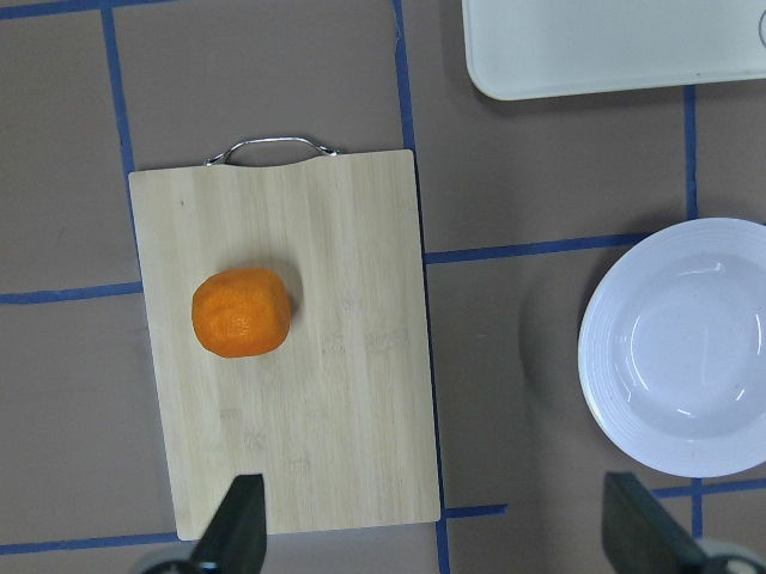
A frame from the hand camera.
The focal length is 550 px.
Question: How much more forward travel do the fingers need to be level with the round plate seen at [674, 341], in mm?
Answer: Roughly 336 millimeters.

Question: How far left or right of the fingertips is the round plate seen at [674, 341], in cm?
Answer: Right: 25 centimeters.

